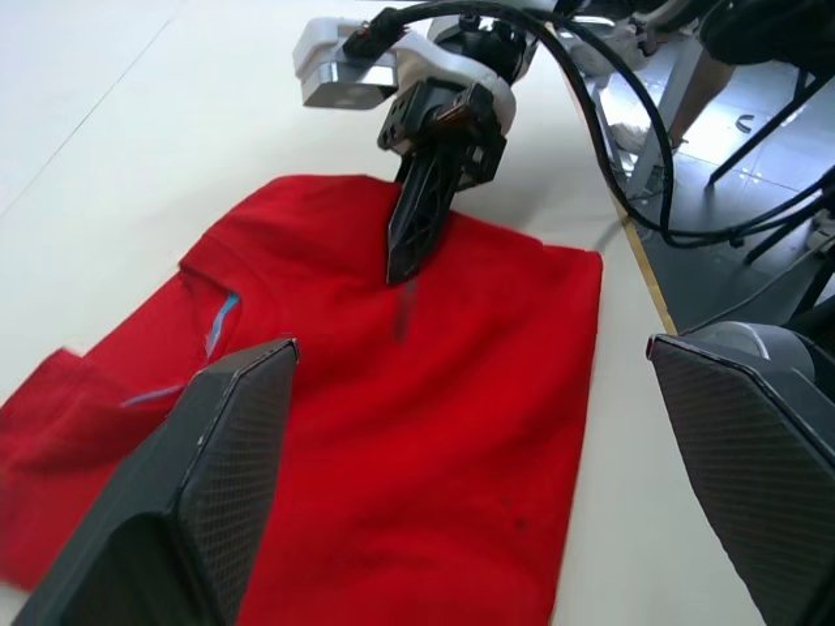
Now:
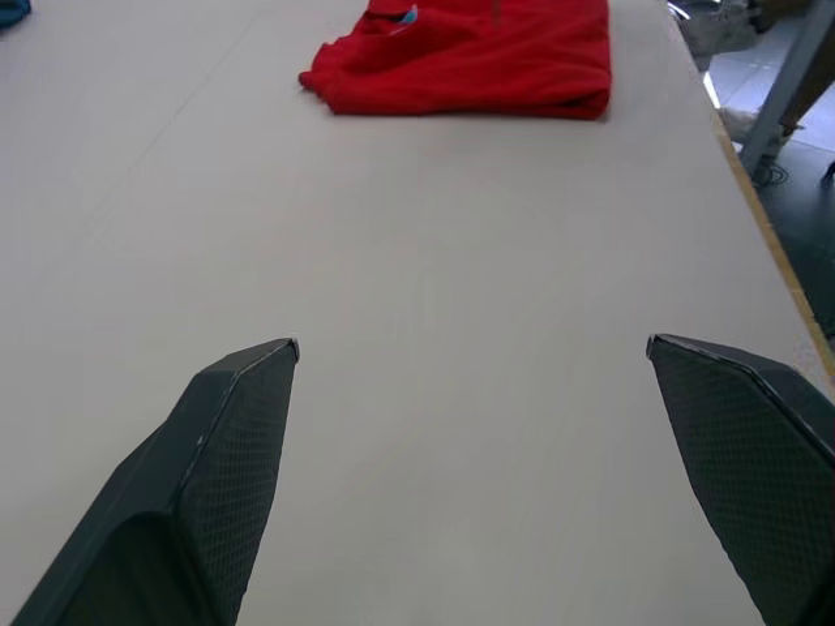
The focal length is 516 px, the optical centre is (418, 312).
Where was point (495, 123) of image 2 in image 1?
hidden
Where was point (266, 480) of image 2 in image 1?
on the gripper
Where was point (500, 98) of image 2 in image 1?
hidden
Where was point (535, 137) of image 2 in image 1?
hidden
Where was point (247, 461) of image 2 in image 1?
on the gripper
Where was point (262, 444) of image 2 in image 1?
on the gripper
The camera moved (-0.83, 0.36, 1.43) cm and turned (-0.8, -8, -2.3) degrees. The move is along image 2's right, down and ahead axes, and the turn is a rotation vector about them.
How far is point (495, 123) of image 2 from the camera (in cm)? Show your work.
Same point in image 1: hidden, so can't triangulate
Depth by eye ~ 35.8 cm
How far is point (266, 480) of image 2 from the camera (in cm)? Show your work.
Same point in image 1: it moves with the camera, so can't triangulate
Depth by eye ~ 8.1 cm
